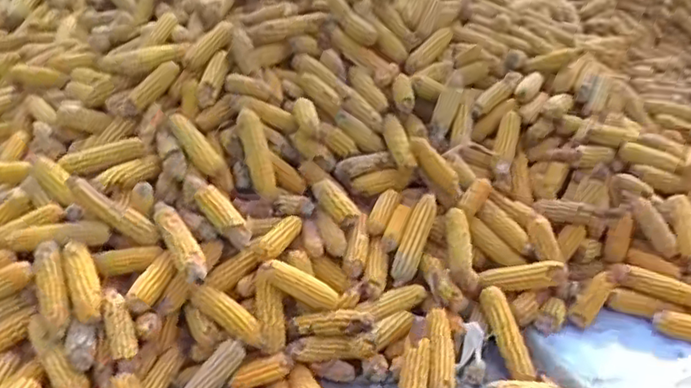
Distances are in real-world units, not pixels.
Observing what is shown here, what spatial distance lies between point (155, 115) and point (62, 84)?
1.222 feet

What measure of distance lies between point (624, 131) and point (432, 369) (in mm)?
835

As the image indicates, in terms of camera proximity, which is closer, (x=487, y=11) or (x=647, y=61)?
(x=487, y=11)

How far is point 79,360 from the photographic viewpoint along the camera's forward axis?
3.454ft

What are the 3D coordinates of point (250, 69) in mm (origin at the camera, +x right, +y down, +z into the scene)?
(-217, -284, 1395)

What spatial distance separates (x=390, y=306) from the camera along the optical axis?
3.993 feet

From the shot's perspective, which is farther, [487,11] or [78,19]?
[78,19]

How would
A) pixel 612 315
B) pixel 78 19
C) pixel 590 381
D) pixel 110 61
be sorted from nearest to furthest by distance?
pixel 590 381
pixel 612 315
pixel 110 61
pixel 78 19

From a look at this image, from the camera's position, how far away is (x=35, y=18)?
1.88 metres

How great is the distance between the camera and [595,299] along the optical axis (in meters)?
1.32

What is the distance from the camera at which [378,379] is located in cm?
117.4

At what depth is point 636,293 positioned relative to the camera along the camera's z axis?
1308mm

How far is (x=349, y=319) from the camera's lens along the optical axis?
1176mm

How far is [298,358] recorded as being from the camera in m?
1.16

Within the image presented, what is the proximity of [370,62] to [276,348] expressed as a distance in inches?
25.87

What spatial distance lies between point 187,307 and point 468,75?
840mm

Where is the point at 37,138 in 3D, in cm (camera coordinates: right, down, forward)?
(-72.8, -13.1, 144.6)

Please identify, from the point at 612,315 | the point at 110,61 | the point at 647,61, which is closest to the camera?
the point at 612,315

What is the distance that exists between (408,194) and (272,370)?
510 millimetres

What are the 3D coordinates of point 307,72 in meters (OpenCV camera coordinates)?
(-0.084, -0.271, 1.358)

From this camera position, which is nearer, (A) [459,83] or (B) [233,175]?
(B) [233,175]

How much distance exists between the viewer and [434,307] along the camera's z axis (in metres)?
1.24

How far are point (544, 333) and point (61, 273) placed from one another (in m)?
0.96
